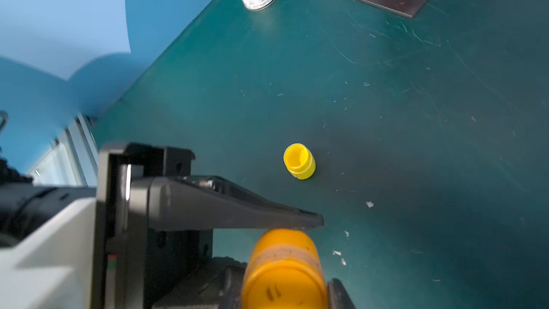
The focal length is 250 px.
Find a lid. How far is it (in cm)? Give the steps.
Position in the image: (285, 299)
Endpoints: (242, 305), (327, 303)
Span in pixels = √((327 - 242)² + (305 - 303)²) = 85 px
Real span ≈ 2.9 cm
Depth = focal length × real span / span in pixels = 250 × 2.9 / 85 = 8.5 cm
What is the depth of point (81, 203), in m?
0.097
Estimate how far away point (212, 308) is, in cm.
10.7
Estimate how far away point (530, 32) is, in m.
0.274
